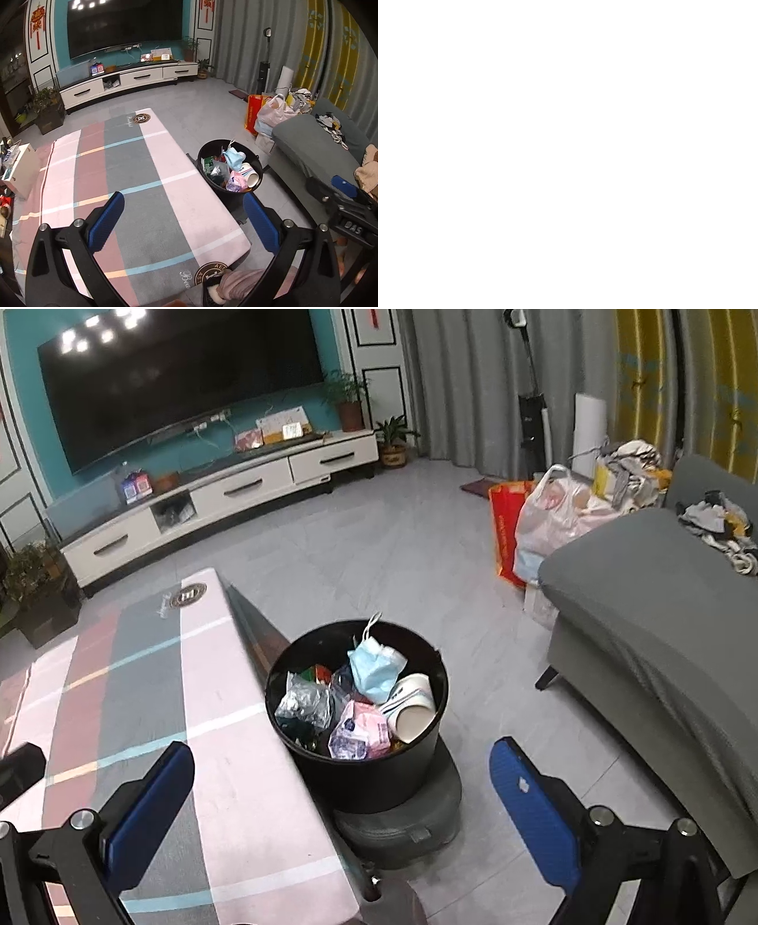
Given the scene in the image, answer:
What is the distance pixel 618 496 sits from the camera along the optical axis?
92.8 cm

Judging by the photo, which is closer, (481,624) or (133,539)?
(481,624)

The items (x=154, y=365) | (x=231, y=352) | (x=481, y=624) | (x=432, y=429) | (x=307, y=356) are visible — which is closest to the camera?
(x=481, y=624)

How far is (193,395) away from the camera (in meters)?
1.59

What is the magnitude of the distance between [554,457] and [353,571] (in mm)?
1312

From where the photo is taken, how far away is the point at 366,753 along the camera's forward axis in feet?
1.19

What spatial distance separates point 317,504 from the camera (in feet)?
6.72

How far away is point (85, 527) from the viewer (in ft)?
4.79

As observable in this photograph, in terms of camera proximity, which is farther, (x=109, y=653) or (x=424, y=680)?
(x=109, y=653)

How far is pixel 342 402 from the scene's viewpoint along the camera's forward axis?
2062mm

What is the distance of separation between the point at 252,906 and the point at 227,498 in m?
2.00

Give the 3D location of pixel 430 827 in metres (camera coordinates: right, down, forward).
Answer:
(0.078, 0.289, 0.429)

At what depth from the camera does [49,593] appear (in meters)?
1.28

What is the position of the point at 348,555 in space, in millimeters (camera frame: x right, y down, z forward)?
(-132, -265, 1519)

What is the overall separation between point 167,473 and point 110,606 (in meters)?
0.81

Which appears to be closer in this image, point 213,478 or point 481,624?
point 481,624

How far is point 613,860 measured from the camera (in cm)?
4.8

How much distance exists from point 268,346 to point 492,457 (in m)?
1.60

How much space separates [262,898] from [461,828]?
0.52m

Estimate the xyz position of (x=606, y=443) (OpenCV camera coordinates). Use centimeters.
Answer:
(104.8, -80.2, 123.3)

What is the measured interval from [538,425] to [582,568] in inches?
47.70

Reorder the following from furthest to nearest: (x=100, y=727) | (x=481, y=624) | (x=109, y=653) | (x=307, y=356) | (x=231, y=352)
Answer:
(x=307, y=356) > (x=231, y=352) > (x=481, y=624) > (x=109, y=653) > (x=100, y=727)

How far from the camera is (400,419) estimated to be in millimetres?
2384
